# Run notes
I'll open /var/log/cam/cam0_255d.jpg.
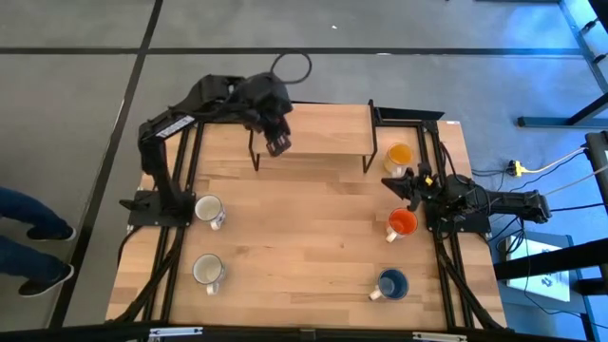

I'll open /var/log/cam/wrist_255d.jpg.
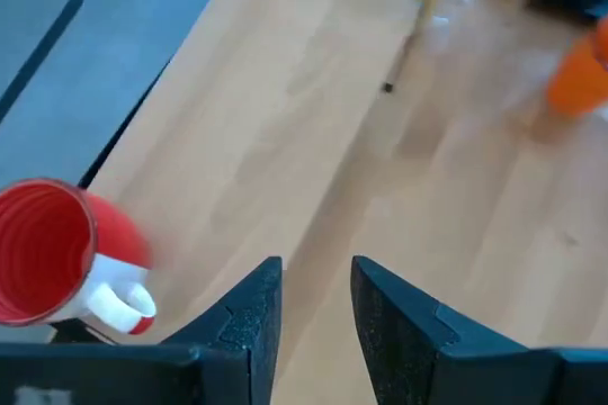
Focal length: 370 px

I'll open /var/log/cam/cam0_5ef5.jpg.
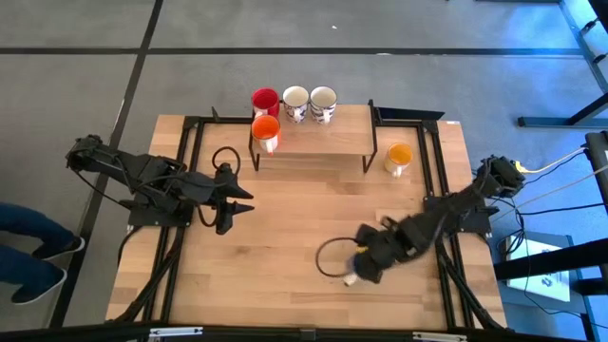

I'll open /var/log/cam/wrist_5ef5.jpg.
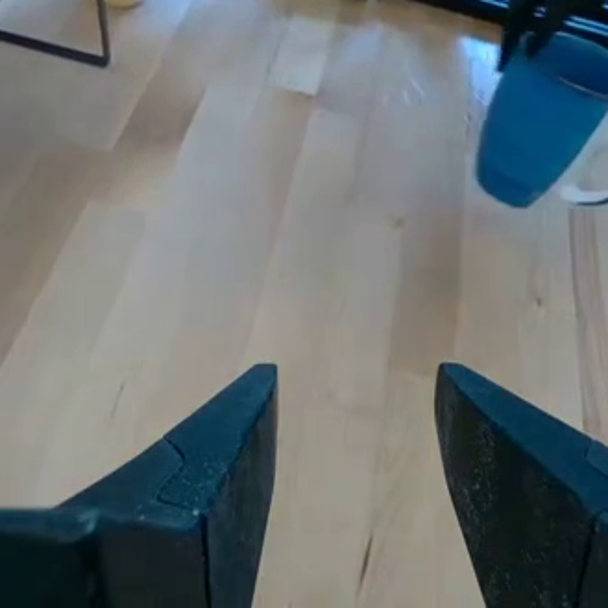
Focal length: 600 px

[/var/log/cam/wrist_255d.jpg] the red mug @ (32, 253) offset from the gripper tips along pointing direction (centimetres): 12.9
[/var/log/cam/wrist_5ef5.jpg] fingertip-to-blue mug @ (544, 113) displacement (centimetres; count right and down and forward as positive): (+16.0, -2.4, +33.5)
